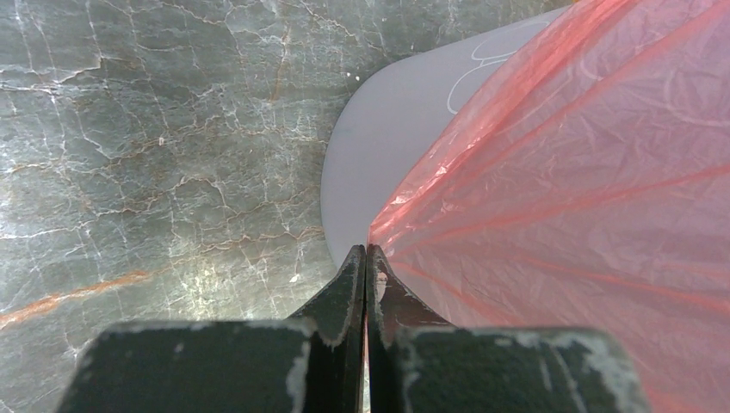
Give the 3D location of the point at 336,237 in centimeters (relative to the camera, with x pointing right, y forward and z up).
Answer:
(-2.1, 22.9, -1.8)

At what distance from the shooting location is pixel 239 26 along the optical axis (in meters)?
0.185

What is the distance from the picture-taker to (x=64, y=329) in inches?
6.19

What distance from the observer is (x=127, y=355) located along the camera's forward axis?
0.031 m

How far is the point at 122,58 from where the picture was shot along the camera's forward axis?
0.513ft

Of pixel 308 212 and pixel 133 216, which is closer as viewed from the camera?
pixel 133 216

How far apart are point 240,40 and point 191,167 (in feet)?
0.226

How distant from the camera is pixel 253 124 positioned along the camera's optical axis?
19.7cm

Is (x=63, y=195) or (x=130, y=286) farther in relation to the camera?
(x=130, y=286)

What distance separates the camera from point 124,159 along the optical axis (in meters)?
0.162

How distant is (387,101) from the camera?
206mm

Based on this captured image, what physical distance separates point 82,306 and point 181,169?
2.85 inches

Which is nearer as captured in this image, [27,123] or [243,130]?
[27,123]

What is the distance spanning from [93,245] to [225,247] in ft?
0.189

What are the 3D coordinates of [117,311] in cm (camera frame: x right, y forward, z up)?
(-11.6, 16.9, -4.8)

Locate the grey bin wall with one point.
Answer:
[387,146]

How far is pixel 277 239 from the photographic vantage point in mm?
217

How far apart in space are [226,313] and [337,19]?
0.596 ft
